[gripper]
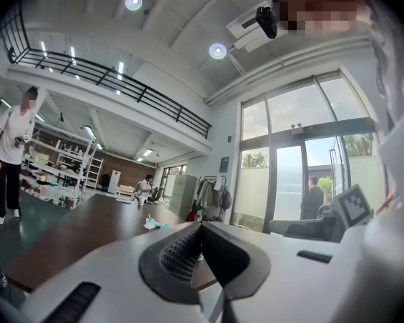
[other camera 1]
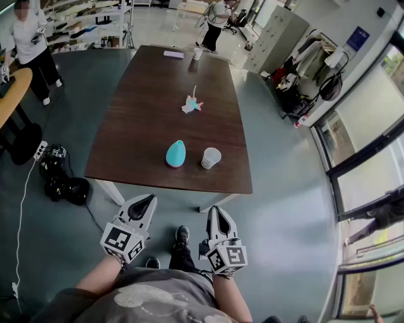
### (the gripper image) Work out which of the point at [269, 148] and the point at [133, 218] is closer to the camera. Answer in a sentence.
The point at [133, 218] is the nearer one.

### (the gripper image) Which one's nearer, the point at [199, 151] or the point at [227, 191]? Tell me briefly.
The point at [227, 191], by the look of it.

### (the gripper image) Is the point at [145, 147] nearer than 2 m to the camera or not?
No

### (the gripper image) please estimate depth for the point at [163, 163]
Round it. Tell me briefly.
5.7 m.

